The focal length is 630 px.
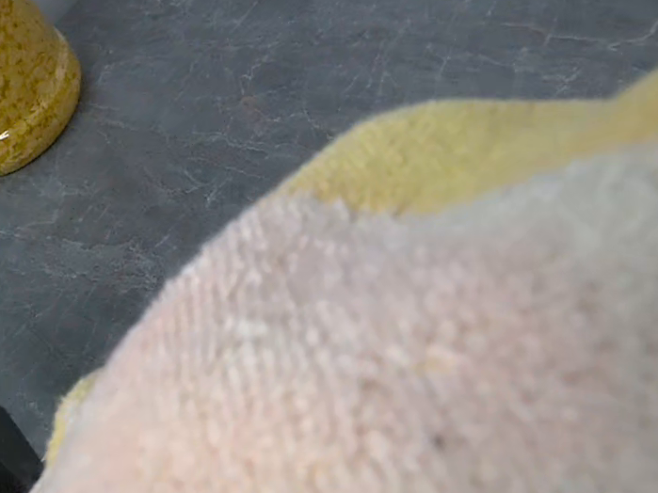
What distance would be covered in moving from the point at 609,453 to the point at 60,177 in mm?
481

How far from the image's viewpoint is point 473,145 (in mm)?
74

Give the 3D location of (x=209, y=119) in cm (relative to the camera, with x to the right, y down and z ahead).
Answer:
(-8.9, -8.4, 45.9)

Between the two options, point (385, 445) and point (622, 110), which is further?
point (622, 110)

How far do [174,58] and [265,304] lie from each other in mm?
483

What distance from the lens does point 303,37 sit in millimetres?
476

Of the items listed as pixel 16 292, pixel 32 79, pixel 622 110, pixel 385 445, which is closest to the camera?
pixel 385 445

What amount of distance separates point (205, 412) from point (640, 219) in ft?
0.145

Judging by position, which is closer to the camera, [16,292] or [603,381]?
[603,381]

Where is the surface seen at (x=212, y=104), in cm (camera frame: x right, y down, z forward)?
(-8.8, -9.5, 46.7)

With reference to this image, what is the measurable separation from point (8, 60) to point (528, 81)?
0.350 metres

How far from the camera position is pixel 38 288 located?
417mm

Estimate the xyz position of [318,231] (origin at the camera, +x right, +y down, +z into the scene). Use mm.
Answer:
(-2, -1, 69)

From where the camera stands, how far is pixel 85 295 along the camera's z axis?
0.402 m

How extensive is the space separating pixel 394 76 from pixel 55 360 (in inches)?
10.87

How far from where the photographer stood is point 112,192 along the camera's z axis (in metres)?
0.447

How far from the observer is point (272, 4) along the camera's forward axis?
0.506 m

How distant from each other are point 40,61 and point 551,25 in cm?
35.3

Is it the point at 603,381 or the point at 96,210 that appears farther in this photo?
the point at 96,210

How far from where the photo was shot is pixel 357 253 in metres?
0.066

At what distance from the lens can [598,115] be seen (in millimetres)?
76

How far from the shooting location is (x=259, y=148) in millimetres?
429

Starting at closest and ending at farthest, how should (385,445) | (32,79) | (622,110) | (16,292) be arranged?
(385,445)
(622,110)
(16,292)
(32,79)
